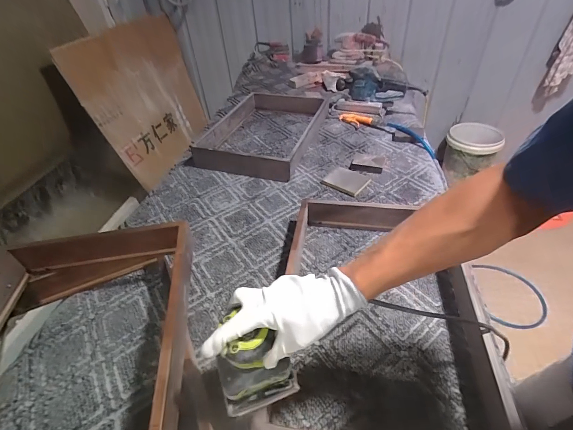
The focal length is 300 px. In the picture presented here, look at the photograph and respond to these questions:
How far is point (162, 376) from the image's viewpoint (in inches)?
15.58

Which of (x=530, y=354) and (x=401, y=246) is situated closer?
(x=401, y=246)

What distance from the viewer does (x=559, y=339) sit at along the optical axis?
1344mm

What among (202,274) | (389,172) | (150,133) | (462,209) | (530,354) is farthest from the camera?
(150,133)

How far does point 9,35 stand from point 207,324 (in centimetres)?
155.2

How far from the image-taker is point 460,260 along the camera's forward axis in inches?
13.98

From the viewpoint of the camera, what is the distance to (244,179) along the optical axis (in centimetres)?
101.0

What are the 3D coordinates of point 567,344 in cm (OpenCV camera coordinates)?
(121.8, 56.3, 132.1)

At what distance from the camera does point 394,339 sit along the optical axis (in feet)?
1.887

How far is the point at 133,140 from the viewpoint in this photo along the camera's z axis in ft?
5.650

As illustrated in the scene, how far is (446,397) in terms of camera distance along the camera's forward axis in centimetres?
49.7

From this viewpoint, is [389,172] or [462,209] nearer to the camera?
[462,209]

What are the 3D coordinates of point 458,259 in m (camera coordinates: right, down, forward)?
(0.199, 0.052, 0.354)

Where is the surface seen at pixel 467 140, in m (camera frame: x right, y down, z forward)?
(1.158, -0.475, 1.948)

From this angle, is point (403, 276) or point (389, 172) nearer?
point (403, 276)

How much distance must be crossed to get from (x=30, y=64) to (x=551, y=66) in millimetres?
2720

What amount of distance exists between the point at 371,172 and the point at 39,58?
62.90 inches

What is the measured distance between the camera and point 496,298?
146.9 centimetres

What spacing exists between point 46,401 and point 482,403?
0.833 m

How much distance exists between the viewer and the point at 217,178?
1016mm

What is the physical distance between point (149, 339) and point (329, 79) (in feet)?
4.730

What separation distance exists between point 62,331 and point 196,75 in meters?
2.305

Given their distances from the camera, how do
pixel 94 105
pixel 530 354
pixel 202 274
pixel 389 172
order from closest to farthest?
pixel 202 274
pixel 389 172
pixel 530 354
pixel 94 105
